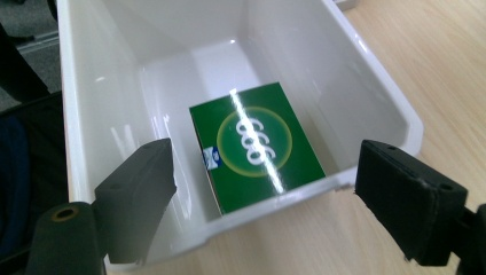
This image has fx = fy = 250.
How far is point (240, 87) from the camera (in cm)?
28.0
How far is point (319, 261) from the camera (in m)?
0.220
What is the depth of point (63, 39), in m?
0.168
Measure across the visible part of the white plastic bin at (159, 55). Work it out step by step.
Real size: about 20.6 cm
Edges: (67, 133), (413, 111)
Apparent size = sqrt((413 - 67)^2 + (133 - 111)^2) = 347 px
